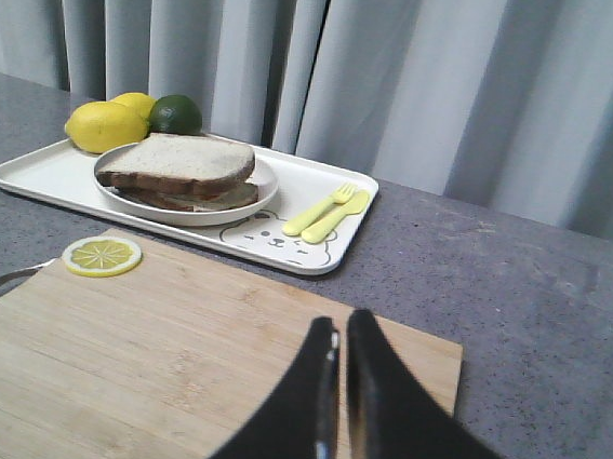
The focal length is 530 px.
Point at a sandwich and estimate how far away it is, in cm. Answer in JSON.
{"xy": [173, 172], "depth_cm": 53.2}
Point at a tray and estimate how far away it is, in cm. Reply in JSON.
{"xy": [45, 174], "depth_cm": 58.0}
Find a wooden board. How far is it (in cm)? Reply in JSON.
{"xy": [128, 374], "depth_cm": 33.5}
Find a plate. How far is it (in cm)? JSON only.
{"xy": [265, 177], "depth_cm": 64.9}
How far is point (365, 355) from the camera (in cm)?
9.2
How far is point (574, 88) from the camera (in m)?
0.662
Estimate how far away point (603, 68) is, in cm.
63.7
